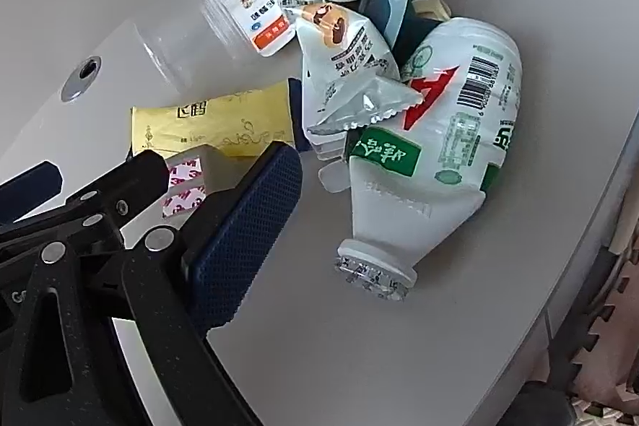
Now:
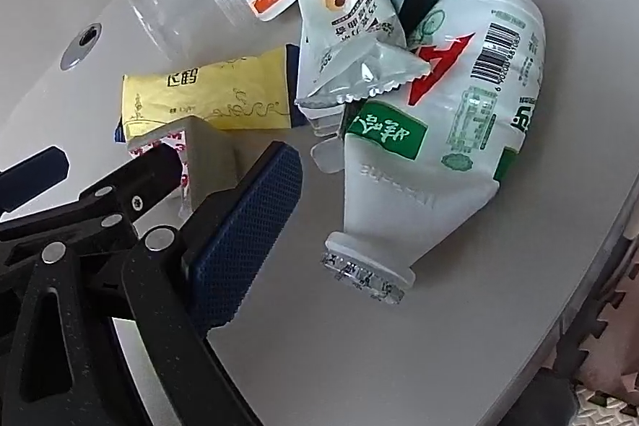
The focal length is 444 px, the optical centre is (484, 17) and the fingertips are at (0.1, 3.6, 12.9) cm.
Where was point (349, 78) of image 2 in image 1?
[353, 108]
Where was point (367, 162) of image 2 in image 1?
[371, 180]
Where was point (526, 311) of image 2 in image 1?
[512, 305]
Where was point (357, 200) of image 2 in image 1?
[363, 211]
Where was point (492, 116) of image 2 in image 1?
[476, 137]
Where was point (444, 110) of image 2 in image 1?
[435, 133]
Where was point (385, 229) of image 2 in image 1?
[389, 235]
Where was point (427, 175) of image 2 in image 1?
[422, 189]
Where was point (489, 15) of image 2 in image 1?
[471, 49]
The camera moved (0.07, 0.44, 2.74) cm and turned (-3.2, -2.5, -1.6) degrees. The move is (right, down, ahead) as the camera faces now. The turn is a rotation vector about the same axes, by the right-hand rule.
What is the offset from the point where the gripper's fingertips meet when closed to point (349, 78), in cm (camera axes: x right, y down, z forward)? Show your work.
In image 1: (353, 108)
Lens distortion: too large to triangulate
Depth ≈ 15.4 cm
Right of the camera ≈ -4.9 cm
Down from the camera ≈ 2.2 cm
Offset = (right, down, depth) − fingertips = (-4.9, 2.2, 15.4) − (0.1, 3.6, 12.9) = (-5.0, -1.4, 2.5) cm
Between the fingers? no
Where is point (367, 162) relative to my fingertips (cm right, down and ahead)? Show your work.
In image 1: (371, 180)
Lens distortion: too large to triangulate
Depth ≈ 14.7 cm
Right of the camera ≈ -4.1 cm
Down from the camera ≈ 5.1 cm
Offset = (right, down, depth) − fingertips = (-4.1, 5.1, 14.7) − (0.1, 3.6, 12.9) = (-4.2, 1.5, 1.8) cm
Between the fingers? no
